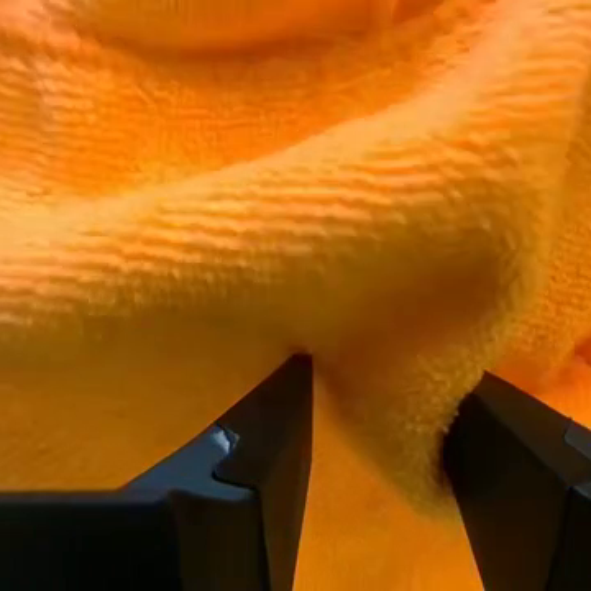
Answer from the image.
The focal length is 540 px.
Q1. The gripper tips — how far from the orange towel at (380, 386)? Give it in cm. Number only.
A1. 1.8

